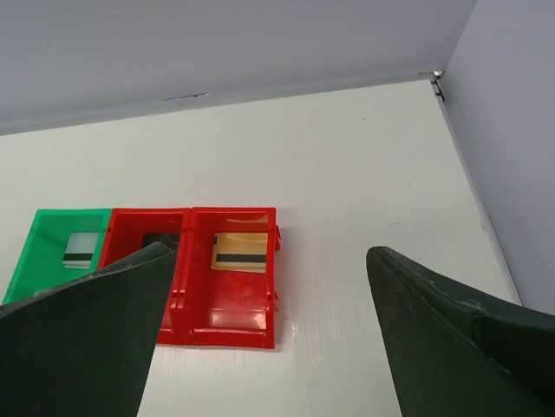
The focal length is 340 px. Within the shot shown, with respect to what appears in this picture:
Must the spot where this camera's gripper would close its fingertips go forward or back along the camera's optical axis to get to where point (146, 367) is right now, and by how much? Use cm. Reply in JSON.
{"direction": "back", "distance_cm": 3.2}

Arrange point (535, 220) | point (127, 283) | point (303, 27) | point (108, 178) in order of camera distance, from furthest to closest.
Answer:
1. point (108, 178)
2. point (303, 27)
3. point (535, 220)
4. point (127, 283)

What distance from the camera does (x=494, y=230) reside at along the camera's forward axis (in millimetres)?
523

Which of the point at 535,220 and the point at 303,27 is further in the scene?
the point at 303,27

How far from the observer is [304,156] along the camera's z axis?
0.59 metres

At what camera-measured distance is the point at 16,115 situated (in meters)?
0.67

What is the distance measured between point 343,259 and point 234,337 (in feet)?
0.64

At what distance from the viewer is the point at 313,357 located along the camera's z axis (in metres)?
0.46

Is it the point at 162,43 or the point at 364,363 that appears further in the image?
the point at 162,43

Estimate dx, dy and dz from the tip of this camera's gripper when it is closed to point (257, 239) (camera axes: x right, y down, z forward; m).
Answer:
(-0.026, 0.029, 0.360)

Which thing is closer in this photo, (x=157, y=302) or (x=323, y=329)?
(x=157, y=302)

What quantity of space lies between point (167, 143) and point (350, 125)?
33.6 cm

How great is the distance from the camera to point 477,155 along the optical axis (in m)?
0.55

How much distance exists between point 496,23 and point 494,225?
11.65 inches

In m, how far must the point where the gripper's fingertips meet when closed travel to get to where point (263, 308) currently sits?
0.35

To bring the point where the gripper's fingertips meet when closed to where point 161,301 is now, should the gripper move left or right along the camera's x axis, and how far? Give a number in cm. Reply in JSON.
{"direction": "left", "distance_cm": 4.3}

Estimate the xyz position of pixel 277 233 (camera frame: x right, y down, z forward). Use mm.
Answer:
(0, 36, 471)

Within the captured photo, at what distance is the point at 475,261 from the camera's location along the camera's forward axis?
0.49 meters

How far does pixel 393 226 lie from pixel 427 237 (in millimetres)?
54

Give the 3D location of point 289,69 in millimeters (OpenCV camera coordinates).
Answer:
(22, -253, 616)

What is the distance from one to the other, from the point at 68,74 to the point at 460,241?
2.347ft

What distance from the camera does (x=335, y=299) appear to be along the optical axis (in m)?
0.48

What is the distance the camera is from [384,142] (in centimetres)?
59.1

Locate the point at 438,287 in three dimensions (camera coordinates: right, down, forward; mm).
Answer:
(43, 21, 91)

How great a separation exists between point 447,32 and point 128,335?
65.4cm

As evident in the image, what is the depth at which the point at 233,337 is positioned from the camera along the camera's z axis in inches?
16.99

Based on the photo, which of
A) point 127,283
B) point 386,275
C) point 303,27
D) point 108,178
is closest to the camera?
point 127,283
